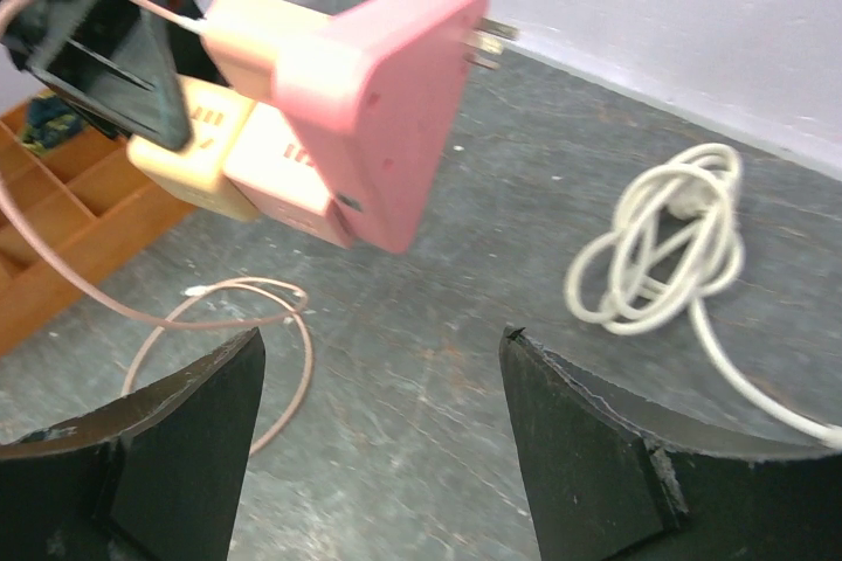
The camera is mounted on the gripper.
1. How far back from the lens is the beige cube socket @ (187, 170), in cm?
25.3 cm
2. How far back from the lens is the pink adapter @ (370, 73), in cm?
15.0 cm
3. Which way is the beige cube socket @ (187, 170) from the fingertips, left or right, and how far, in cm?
Left by 9.8 cm
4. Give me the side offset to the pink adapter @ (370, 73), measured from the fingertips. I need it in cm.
Left by 0.3 cm
